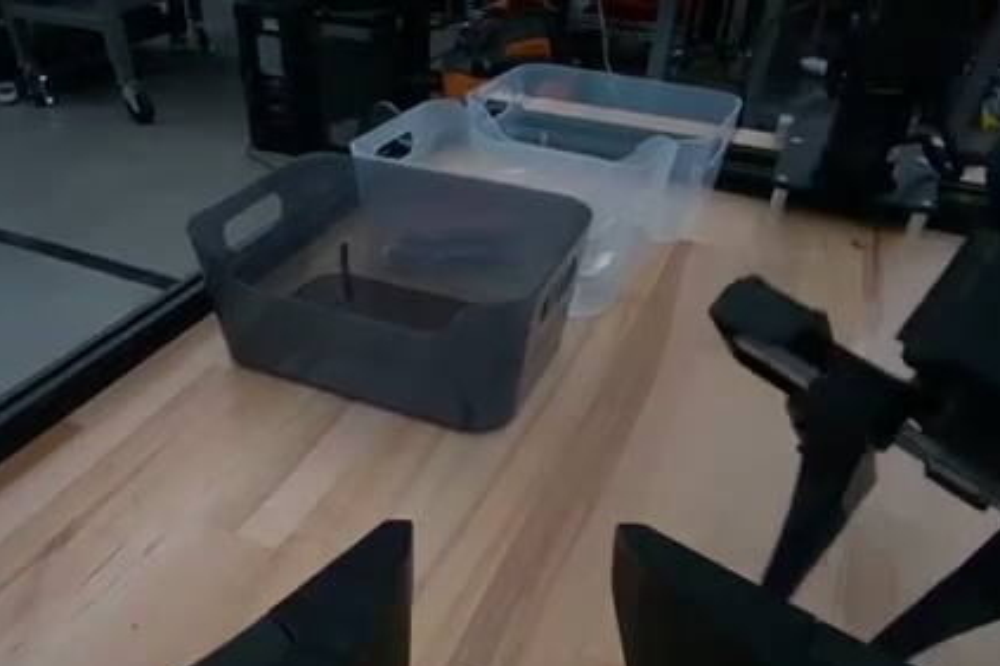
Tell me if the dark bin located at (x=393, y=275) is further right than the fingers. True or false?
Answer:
False
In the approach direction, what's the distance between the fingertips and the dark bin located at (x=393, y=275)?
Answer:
42.6 cm
